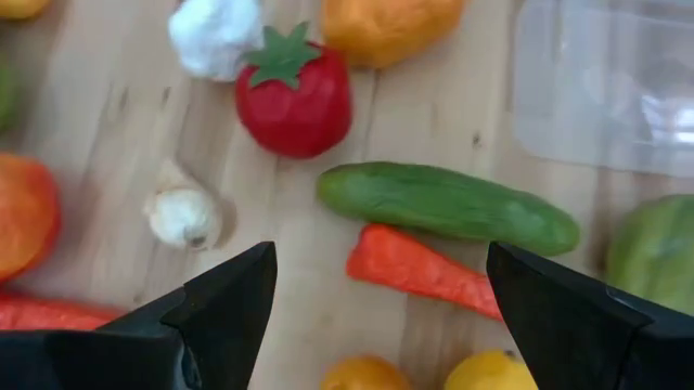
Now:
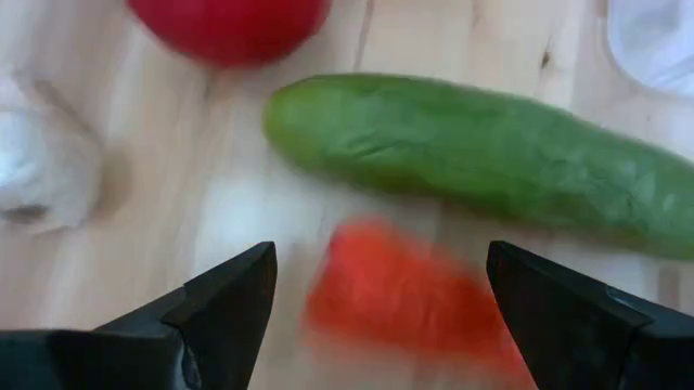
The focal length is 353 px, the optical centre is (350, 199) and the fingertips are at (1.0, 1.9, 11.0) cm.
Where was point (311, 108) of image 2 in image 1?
[344, 184]
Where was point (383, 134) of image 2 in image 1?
[383, 196]
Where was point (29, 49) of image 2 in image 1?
[176, 143]
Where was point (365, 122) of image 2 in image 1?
[373, 190]
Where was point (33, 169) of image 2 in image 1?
[204, 218]
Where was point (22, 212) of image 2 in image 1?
[195, 241]
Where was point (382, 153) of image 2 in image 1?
[382, 206]
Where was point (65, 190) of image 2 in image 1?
[213, 228]
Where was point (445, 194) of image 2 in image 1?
[416, 225]
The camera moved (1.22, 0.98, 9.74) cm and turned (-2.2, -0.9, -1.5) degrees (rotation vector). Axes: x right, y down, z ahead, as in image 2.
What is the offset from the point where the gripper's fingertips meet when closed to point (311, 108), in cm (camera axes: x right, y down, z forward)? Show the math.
In image 1: (344, 184)
Lens distortion: small
Without the rotation = (344, 184) rotated by (2.2, 0.9, 1.5) degrees = (350, 170)
Parallax in y = 170 − 108 = 62 px
Pixels from centre = 170 − 199 = -29 px
Depth = (focal length × move down − pixels from centre × move ahead) / parallax = (353 × 0.98 − (-29) × 9.74) / 62 = (345.94 − (-282.46)) / 62 = 628.4 / 62 = 10.1 cm
Right of the camera = (x − centre x) × depth / focal length = (311 − 350) × 10.1 / 353 = -1.1 cm
Down from the camera = (y − centre y) × depth / focal length = (108 − 199) × 10.1 / 353 = -2.6 cm
From the fingertips = (right, down, depth) − fingertips = (-1.1, -2.6, 10.1) − (1.0, 1.9, 11.0) = (-2.1, -4.5, -0.9) cm
If I closed now, would that point be between the fingertips? no
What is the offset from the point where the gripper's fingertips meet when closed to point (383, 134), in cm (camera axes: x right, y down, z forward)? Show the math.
In image 1: (383, 196)
Lens distortion: small
Without the rotation = (383, 196) rotated by (2.2, 0.9, 1.5) degrees = (389, 183)
Parallax in y = 183 − 134 = 49 px
Pixels from centre = 183 − 199 = -16 px
Depth = (focal length × move down − pixels from centre × move ahead) / parallax = (353 × 0.98 − (-16) × 9.74) / 49 = (345.94 − (-155.84)) / 49 = 501.78 / 49 = 10.2 cm
Right of the camera = (x − centre x) × depth / focal length = (383 − 350) × 10.2 / 353 = 1.0 cm
Down from the camera = (y − centre y) × depth / focal length = (134 − 199) × 10.2 / 353 = -1.9 cm
From the fingertips = (right, down, depth) − fingertips = (1.0, -1.9, 10.2) − (1.0, 1.9, 11.0) = (0.0, -3.8, -0.8) cm
If I closed now, would that point be between the fingertips? no
